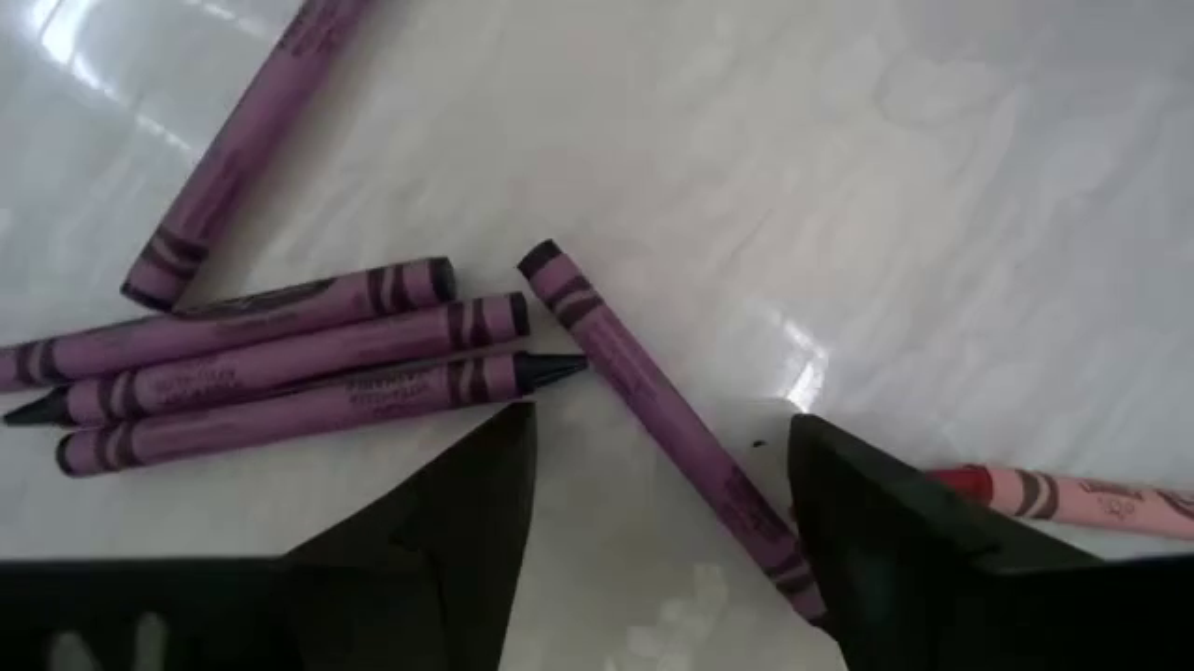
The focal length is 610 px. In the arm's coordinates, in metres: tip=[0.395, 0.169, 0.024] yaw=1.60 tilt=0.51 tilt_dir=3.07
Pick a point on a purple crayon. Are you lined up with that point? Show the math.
Purple crayon: at (663, 420)
Where the gripper would land: (658, 441)
Offset right in the picture ~ 0.001 m
Offset up in the picture ~ 0.003 m
Picture right, in the arm's axes = (cos(yaw), sin(yaw)) = (cos(1.60), sin(1.60)) = (-0.029, 1.000)
Picture up, in the arm's axes = (-sin(yaw), cos(yaw)) = (-1.000, -0.029)
Move = offset right * picture right + offset up * picture up = 0.001 * (-0.029, 1.000) + 0.003 * (-1.000, -0.029) = (-0.003, 0.001) m
New position = tip + move = (0.395, 0.169) + (-0.003, 0.001) = (0.392, 0.170) m
Distance to move = sqrt((-0.003)**2 + 0.001**2) = 0.003 m
Lined up (within 0.02 m)? 0.003 < 0.02, so yes
